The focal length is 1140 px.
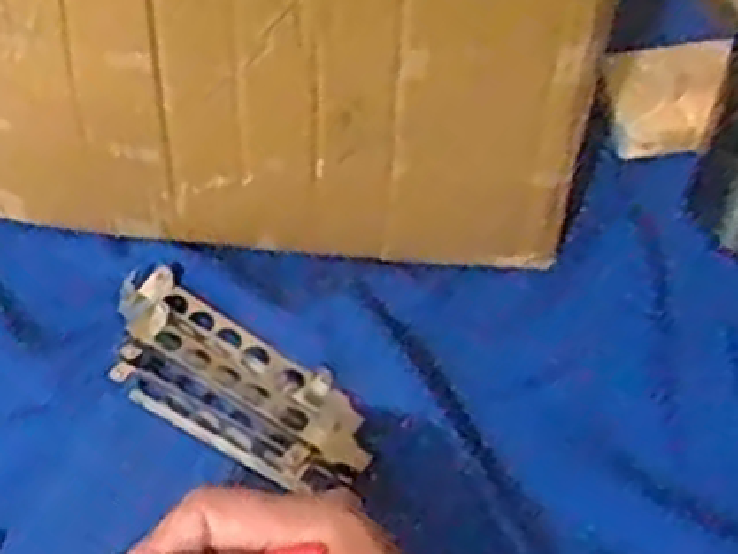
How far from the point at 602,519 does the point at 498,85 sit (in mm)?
175

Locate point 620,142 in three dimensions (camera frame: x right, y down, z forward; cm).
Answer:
(11.8, -6.7, 60.3)

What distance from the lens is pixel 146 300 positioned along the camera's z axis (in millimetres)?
529

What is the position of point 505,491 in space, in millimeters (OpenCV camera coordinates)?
(50, 85, 488)

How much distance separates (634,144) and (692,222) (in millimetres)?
47

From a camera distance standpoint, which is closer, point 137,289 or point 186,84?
point 186,84

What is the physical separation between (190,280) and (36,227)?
92 mm

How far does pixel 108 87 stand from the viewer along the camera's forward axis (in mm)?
464

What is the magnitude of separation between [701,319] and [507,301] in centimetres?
8.2

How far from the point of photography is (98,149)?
1.621ft

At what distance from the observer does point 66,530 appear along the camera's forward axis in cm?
46.7

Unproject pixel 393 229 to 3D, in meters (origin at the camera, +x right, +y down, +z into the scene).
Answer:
(0.009, -0.022, 0.535)

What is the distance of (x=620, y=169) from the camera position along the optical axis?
23.54 inches

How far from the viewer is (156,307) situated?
0.52 metres

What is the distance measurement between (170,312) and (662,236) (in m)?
0.23

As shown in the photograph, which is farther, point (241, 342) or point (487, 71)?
point (241, 342)

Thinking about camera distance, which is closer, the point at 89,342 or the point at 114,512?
the point at 114,512

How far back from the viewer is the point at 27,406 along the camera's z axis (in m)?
0.50

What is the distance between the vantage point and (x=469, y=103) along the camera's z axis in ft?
1.58

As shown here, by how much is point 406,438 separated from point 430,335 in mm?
49

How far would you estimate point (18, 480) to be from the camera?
48.2cm
